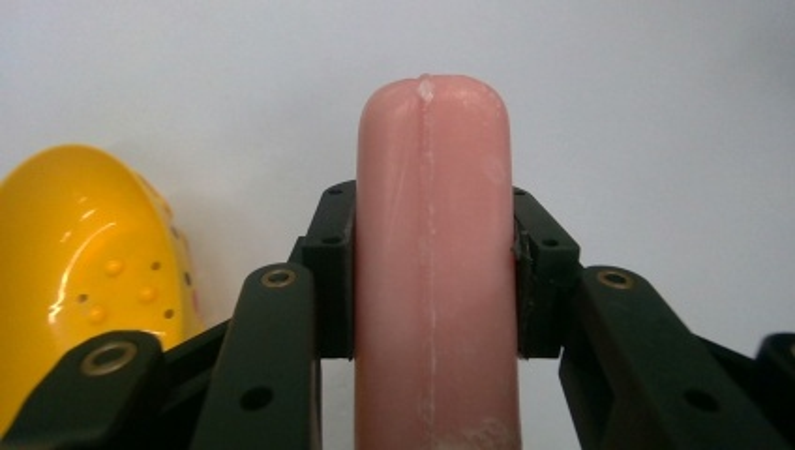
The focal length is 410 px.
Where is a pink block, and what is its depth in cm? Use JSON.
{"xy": [437, 402], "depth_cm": 7.2}
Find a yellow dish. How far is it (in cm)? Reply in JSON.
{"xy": [94, 265], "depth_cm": 18.0}
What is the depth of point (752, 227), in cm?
24.3
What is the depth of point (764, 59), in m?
0.294
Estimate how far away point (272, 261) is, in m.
0.212
